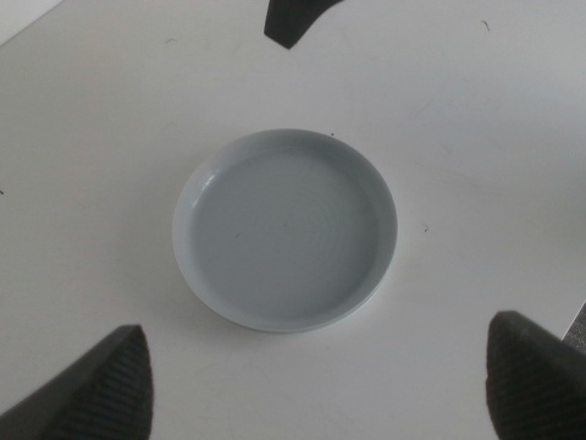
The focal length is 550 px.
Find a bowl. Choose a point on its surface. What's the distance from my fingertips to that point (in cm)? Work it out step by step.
Where the fingertips would meet: pixel (323, 364), depth ~ 11.9 cm
Bowl: pixel (285, 229), depth ~ 47.6 cm
Forward = object depth - fingertip depth = 47.6 - 11.9 = 35.7 cm
Right of the fingertips ~ -2.1 cm
Down from the fingertips ~ -2.3 cm
Distance = sqrt(forward**2 + right**2 + down**2) = sqrt(35.7**2 + (-2.1)**2 + (-2.3)**2) = 35.8 cm
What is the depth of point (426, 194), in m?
0.50
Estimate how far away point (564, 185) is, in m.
0.49
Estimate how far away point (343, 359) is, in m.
0.43
